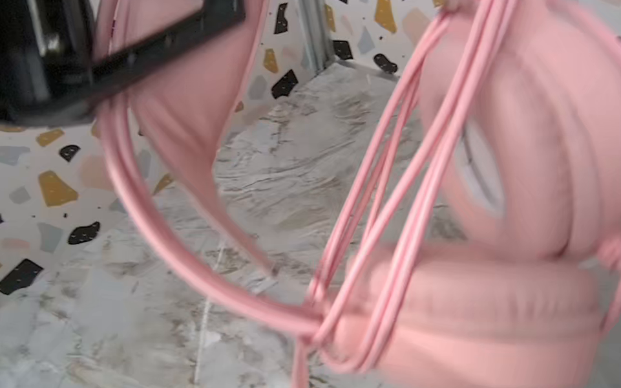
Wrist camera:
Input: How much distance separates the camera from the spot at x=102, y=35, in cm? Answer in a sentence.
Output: The camera sees the spot at x=102, y=35 at a depth of 16.4 centimeters.
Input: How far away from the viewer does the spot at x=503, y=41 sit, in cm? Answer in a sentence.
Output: Seen from the camera, the spot at x=503, y=41 lies at a depth of 15.4 centimeters.
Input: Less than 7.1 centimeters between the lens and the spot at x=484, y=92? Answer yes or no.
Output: no
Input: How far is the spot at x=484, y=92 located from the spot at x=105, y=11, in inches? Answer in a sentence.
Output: Between the spot at x=484, y=92 and the spot at x=105, y=11, the distance is 5.4 inches.
